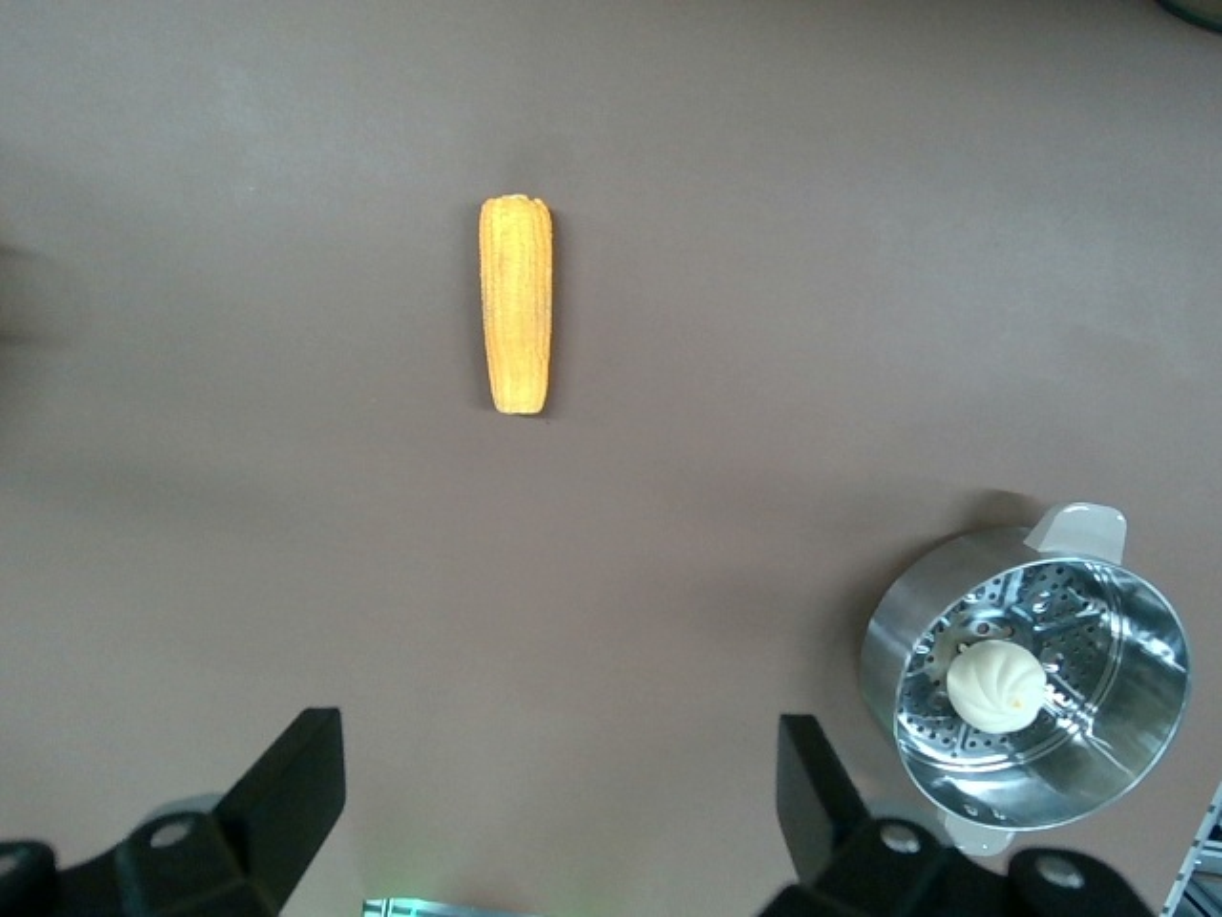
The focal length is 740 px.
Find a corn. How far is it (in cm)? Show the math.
Location: (516, 224)
Opposite edges: (515, 195), (515, 413)
Apparent size = 413 - 195 = 218 px
Physical size ≈ 15.2 cm
Depth = focal length · physical size / apparent size = 740 · 15.2 / 218 = 51.6 cm
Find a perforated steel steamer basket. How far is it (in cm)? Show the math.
Location: (1051, 591)
Opposite edges: (896, 744), (1165, 598)
Apparent size = √((1165 - 896)² + (744 - 598)²) = 306 px
Physical size ≈ 24.5 cm
Depth = focal length · physical size / apparent size = 740 · 24.5 / 306 = 59.2 cm
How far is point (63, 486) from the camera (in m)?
0.579
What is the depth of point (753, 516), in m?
0.609
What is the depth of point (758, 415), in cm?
58.9
